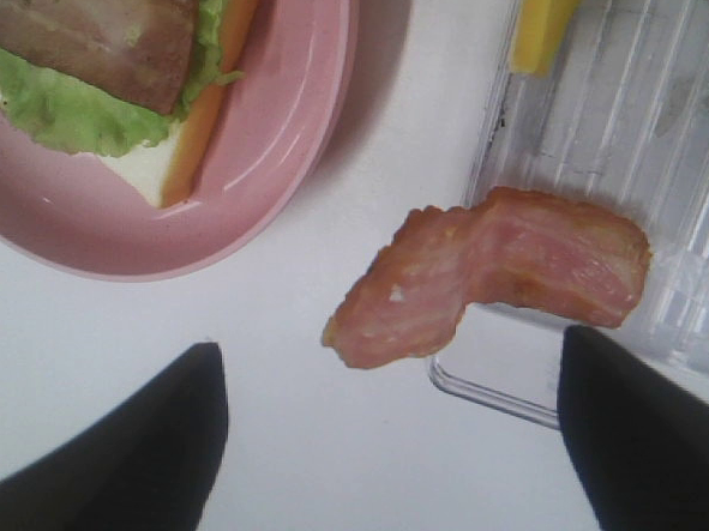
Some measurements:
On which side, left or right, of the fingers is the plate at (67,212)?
Left.

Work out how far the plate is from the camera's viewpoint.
~24.8 centimetres.

